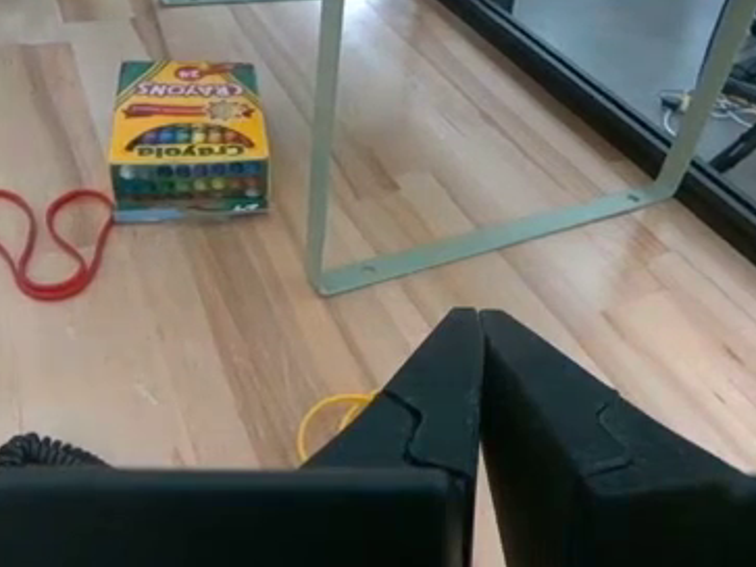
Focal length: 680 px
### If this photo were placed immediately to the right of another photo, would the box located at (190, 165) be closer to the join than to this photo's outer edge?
yes

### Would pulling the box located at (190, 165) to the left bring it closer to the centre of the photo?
no

